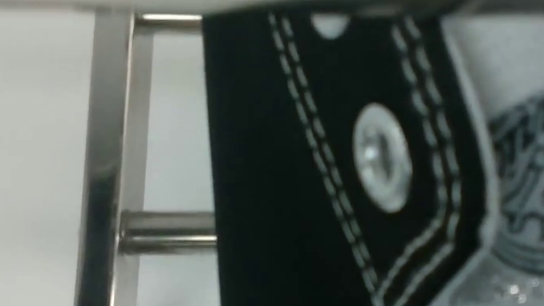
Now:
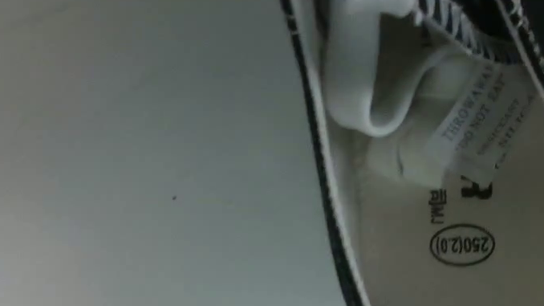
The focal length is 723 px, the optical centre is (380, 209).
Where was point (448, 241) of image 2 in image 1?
out of view
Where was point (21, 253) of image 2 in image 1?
out of view
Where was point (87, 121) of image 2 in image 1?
out of view
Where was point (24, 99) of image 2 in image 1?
out of view
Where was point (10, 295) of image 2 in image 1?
out of view
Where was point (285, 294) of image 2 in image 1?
out of view
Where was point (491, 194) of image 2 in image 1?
out of view
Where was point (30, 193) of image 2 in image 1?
out of view
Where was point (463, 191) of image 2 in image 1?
out of view
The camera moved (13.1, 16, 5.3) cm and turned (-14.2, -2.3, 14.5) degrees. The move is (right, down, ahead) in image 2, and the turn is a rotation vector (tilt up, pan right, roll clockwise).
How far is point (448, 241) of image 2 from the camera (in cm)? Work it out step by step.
In image 1: out of view, so can't triangulate
Depth ≈ 19.7 cm
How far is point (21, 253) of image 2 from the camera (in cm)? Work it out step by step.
In image 1: out of view, so can't triangulate
Depth ≈ 22.1 cm
